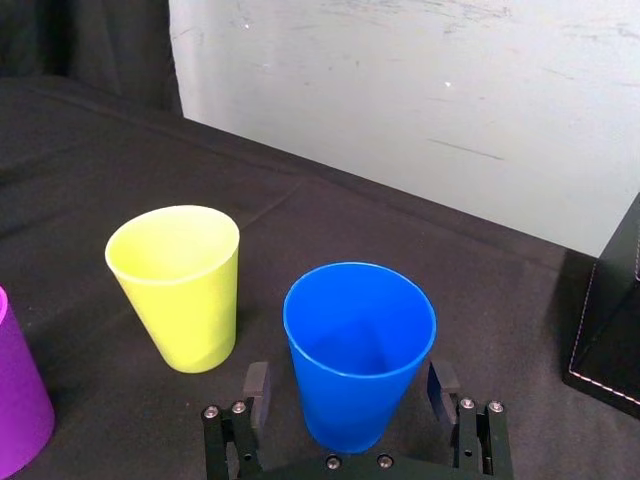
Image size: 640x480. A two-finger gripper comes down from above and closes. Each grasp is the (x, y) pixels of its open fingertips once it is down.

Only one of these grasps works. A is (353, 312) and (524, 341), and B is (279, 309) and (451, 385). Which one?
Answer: B

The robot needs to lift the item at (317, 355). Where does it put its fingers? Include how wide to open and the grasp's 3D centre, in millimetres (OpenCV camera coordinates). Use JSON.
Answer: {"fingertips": [[263, 340], [446, 371]], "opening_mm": 85, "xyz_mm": [13, 51, 182]}

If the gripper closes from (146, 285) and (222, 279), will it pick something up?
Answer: No

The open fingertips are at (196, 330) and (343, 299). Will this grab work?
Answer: No

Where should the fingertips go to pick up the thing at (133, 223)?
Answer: [[98, 304], [260, 264]]

